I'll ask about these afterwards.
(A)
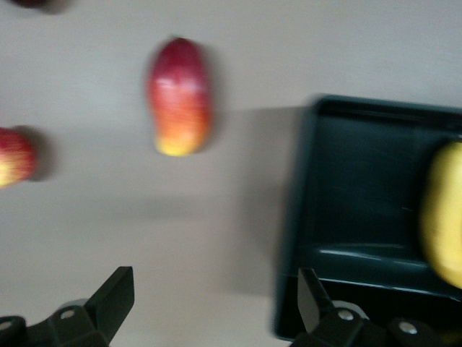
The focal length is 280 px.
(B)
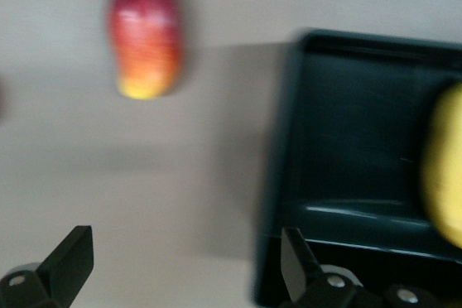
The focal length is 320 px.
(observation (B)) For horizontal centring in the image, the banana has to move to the left.
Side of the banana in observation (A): right.
